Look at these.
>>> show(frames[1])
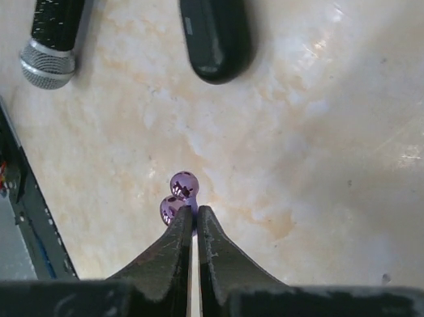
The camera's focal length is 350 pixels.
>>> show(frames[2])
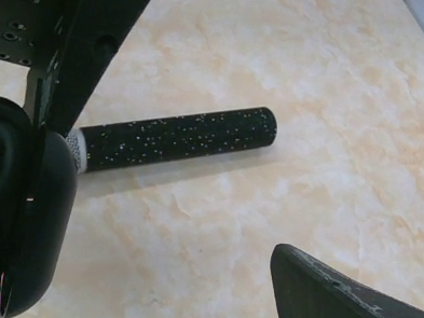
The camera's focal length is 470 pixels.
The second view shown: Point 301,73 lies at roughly 0.55 meters from the camera.
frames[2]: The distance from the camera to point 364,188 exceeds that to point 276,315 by 0.10 meters.
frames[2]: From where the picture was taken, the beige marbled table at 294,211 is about 0.45 meters away.
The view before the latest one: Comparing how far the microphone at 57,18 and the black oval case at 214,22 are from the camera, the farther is the microphone.
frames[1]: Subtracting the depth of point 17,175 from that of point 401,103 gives -0.38 meters.
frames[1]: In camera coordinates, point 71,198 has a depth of 0.40 meters.
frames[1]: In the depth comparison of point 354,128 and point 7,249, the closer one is point 354,128.
